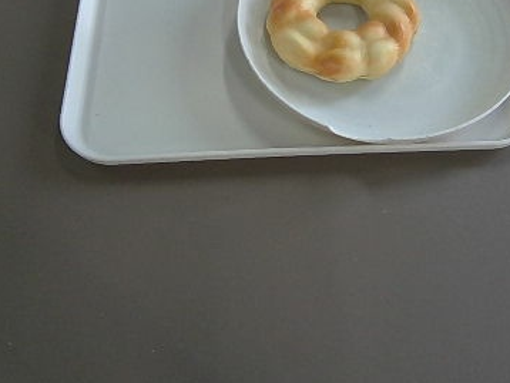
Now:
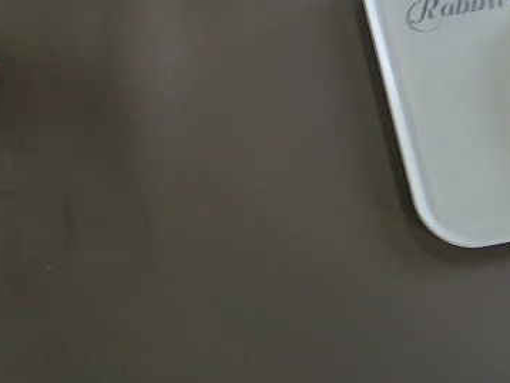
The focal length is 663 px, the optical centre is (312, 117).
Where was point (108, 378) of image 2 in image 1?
out of view
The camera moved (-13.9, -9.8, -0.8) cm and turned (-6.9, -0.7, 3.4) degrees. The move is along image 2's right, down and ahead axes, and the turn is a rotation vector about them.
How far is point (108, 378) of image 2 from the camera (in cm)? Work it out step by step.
In image 1: out of view, so can't triangulate
Depth ~ 39.5 cm
